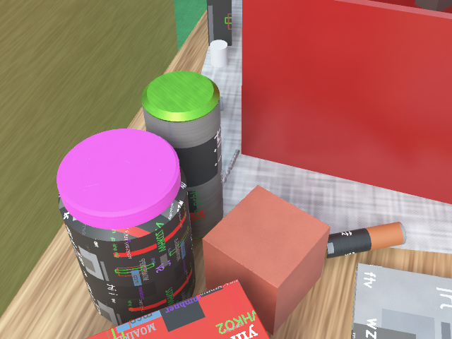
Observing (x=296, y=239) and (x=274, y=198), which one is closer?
(x=296, y=239)

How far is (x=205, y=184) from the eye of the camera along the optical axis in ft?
1.345

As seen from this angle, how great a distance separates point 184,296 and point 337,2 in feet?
0.763

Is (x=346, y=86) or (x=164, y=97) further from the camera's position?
(x=346, y=86)

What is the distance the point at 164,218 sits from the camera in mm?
329

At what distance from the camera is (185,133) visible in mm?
367

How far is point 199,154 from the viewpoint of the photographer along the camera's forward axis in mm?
385

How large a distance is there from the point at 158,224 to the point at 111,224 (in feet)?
0.091

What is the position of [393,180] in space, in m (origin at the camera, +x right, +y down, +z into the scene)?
(0.144, 0.009, 0.481)

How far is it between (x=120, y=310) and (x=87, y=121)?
85.7 centimetres

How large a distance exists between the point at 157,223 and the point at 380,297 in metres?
0.181

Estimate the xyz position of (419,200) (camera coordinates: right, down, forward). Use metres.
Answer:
(0.167, 0.026, 0.480)

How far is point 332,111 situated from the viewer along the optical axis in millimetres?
452

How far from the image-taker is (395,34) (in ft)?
1.268

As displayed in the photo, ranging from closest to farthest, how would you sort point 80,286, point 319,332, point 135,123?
point 319,332 < point 80,286 < point 135,123

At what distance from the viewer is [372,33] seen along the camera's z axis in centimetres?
39.1

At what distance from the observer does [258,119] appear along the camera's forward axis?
485mm
